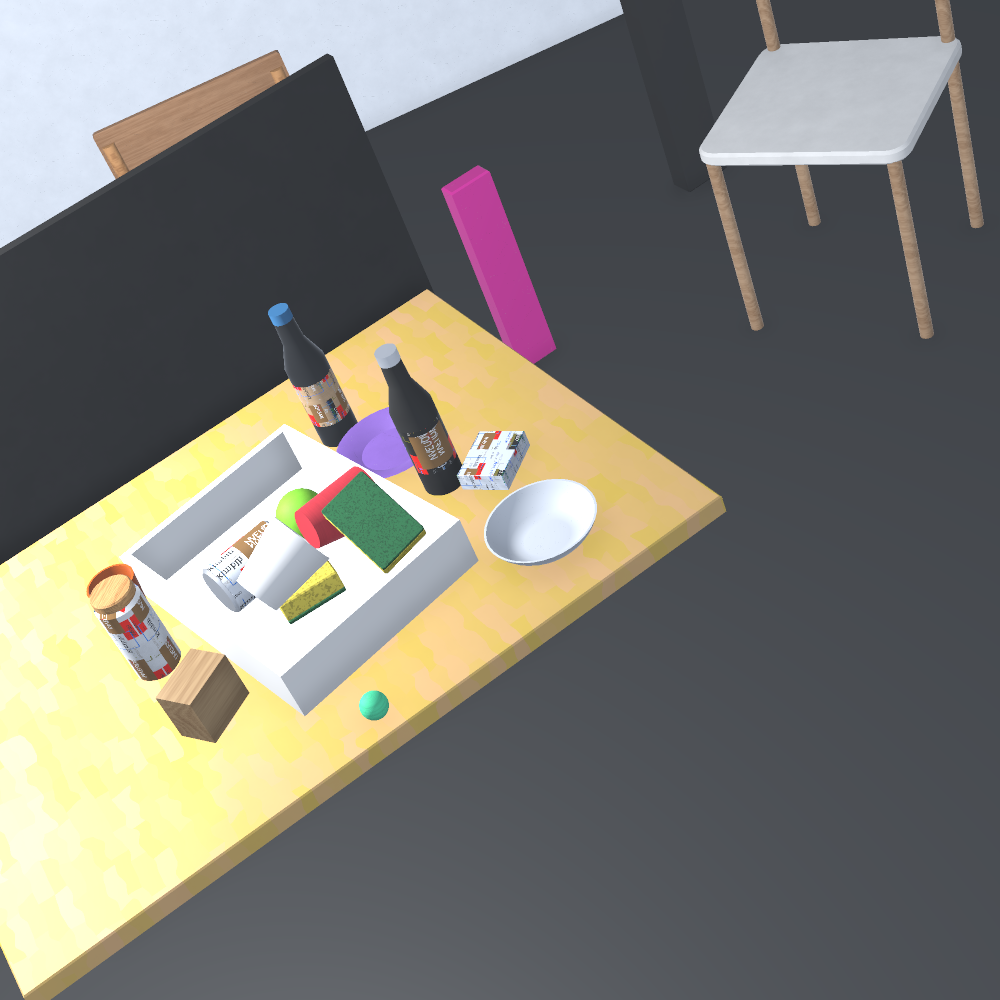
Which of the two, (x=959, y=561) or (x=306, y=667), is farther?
(x=959, y=561)

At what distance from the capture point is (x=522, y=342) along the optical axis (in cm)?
371.3

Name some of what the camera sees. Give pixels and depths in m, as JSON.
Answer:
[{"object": "bottle", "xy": [419, 425], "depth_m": 2.142}, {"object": "jar", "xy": [135, 627], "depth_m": 2.066}]

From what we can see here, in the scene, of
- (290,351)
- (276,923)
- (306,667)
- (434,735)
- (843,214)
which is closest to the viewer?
(306,667)

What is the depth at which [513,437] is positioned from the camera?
221.9cm

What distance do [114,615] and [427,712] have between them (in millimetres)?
423

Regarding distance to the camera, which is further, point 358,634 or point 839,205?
point 839,205

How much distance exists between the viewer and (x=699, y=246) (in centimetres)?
389.4

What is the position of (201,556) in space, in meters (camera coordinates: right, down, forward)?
(-0.417, 0.079, 2.289)

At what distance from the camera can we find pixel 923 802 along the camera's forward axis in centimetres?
258.1

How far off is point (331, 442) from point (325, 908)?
896 mm

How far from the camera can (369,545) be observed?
2.05 meters

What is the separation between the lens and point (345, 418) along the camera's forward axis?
2360 mm

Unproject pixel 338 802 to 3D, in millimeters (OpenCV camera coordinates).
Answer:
(-293, 550, 2975)

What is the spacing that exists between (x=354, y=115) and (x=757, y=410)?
1286mm

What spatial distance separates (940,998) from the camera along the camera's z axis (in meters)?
2.34

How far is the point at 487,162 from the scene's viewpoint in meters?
4.52

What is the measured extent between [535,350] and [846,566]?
3.402 feet
